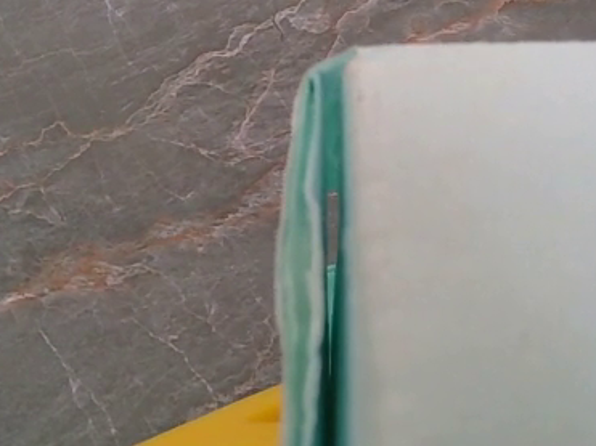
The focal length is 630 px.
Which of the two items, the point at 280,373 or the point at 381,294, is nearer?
the point at 381,294

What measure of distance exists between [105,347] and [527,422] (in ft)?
0.34

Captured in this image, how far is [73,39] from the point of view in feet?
0.52

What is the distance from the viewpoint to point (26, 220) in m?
0.14

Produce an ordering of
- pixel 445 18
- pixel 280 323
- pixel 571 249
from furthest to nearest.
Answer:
1. pixel 445 18
2. pixel 280 323
3. pixel 571 249

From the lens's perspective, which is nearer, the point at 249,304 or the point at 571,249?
the point at 571,249

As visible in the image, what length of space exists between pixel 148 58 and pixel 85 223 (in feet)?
0.14

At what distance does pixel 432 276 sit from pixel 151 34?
0.405ft

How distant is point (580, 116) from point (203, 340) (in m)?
0.10

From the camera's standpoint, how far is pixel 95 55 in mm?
156

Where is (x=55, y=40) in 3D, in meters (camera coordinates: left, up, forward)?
(0.060, 0.046, 0.157)

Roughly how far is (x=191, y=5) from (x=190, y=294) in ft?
0.24

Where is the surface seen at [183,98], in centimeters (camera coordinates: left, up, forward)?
(2.7, 3.0, 15.3)

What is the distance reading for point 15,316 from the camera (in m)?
0.14

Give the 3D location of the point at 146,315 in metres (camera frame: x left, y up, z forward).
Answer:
(0.032, -0.020, 0.139)

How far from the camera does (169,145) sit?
5.88 inches

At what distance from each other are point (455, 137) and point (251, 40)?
0.11 metres

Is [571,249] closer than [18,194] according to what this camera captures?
Yes

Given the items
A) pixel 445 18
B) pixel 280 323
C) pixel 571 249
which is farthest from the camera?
pixel 445 18

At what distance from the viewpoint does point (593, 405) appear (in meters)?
0.05

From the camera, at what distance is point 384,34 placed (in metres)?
0.16

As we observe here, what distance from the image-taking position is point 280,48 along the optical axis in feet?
0.51

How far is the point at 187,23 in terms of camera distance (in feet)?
0.52
